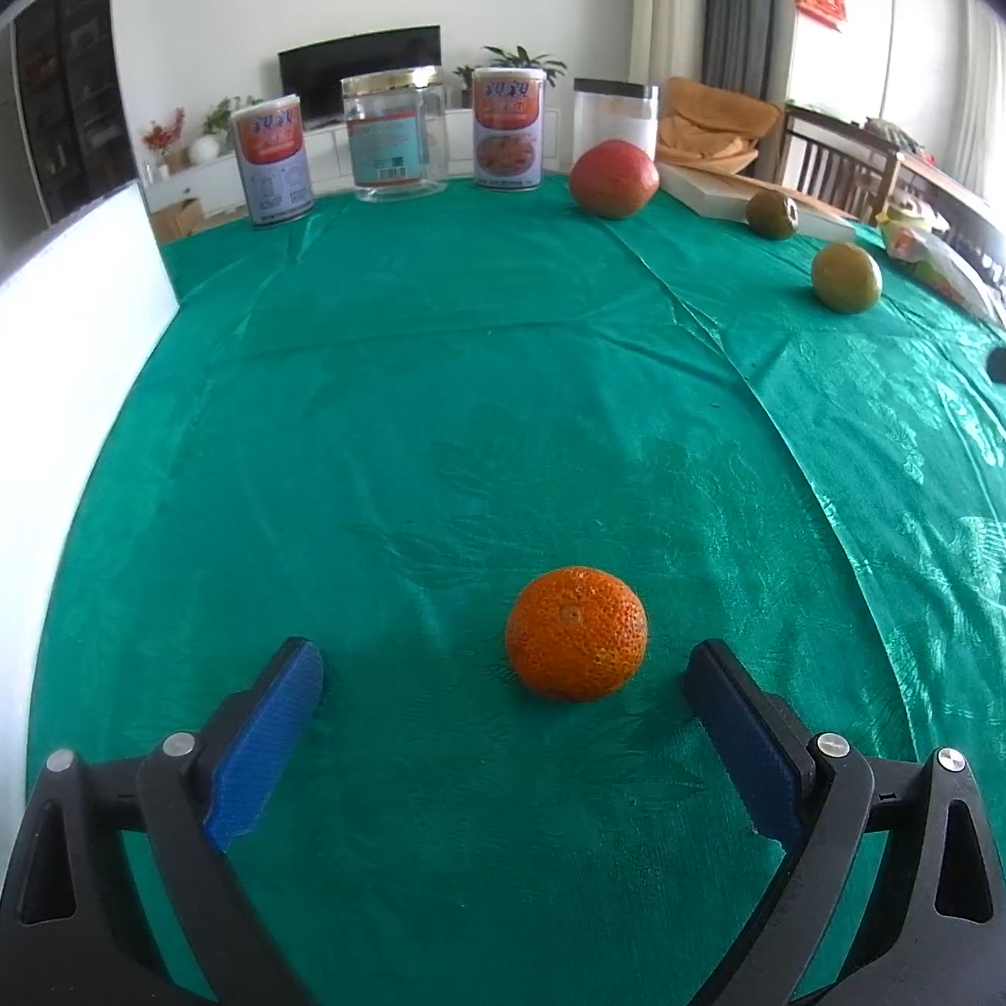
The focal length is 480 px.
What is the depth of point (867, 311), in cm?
25.2
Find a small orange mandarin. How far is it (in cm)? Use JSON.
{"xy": [574, 637], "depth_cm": 9.7}
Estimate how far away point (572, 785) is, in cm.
9.7
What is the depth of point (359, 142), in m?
0.309
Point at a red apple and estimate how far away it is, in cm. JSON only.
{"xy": [613, 179], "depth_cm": 27.4}
